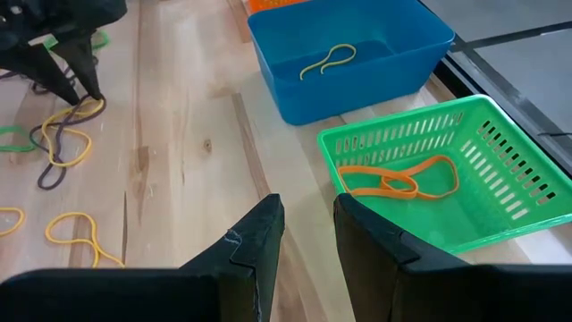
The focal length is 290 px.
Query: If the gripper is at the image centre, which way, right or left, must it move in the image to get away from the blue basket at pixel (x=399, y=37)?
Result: left
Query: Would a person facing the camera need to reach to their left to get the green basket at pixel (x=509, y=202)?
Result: yes
